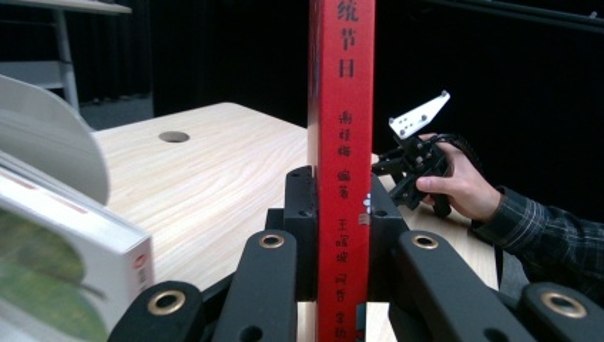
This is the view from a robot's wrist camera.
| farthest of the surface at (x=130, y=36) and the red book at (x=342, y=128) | the surface at (x=130, y=36) |
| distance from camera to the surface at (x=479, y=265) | 38.1 centimetres |
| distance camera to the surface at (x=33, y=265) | 16.3 centimetres |
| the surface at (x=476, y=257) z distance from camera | 39.6 centimetres |
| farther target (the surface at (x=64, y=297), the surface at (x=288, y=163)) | the surface at (x=288, y=163) |
